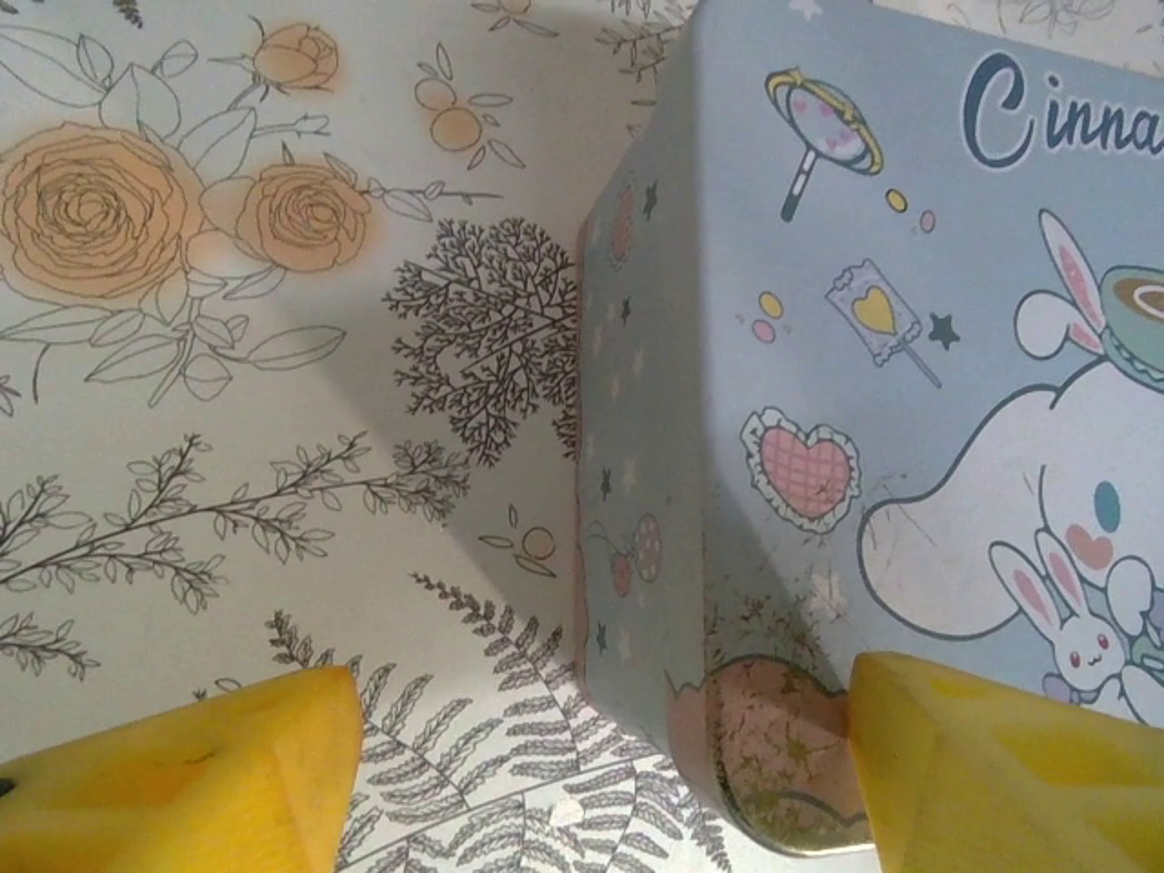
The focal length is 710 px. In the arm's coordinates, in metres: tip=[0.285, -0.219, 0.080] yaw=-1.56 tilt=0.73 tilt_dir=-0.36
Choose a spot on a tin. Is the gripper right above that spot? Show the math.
Tin: at (873, 364)
Spot straight below the gripper: (507, 658)
Offset right in the picture ≈ 0.040 m
Offset up in the picture ≈ 0.046 m
Picture right, in the arm's axes = (cos(yaw), sin(yaw)) = (cos(-1.56), sin(-1.56)) = (0.011, -1.000)
Picture up, in the arm's axes = (-sin(yaw), cos(yaw)) = (1.000, 0.011)
Move = offset right * picture right + offset up * picture up = 0.040 * (0.011, -1.000) + 0.046 * (1.000, 0.011) = (0.046, -0.039) m
Goal = tip + move = (0.285, -0.219) + (0.046, -0.039) = (0.331, -0.258) m
Distance to move = sqrt(0.046^2 + (-0.039)^2) = 0.060 m
Lined up (within 0.02 m)? 0.060 >= 0.02, so no
